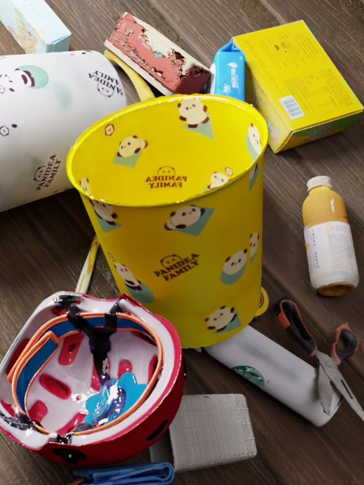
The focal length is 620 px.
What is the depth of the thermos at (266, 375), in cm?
84.9
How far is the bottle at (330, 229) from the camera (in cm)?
95.4
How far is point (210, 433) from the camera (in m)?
0.741
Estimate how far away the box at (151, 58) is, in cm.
100.7
